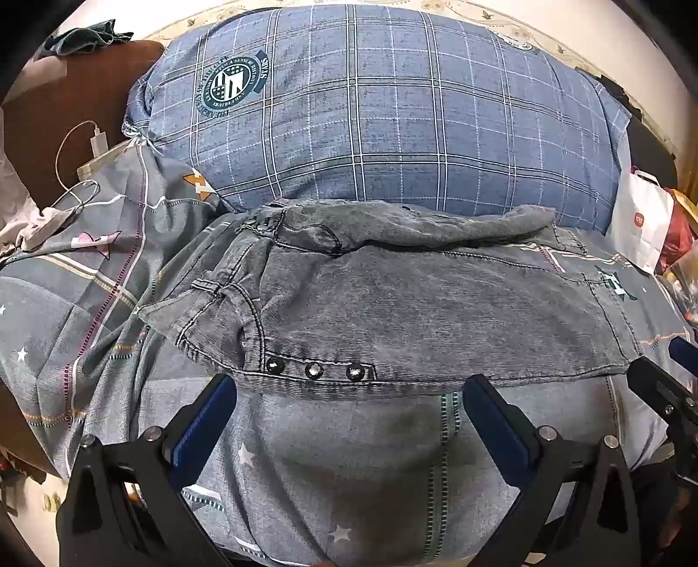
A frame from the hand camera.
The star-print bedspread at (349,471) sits 16.4 centimeters from the camera.
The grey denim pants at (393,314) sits 24.7 centimeters from the camera.
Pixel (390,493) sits 15.2 centimeters from the camera.
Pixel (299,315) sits 23.5 centimeters from the camera.
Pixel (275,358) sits 20.6 centimeters from the camera.
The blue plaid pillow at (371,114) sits 39.7 centimeters from the camera.
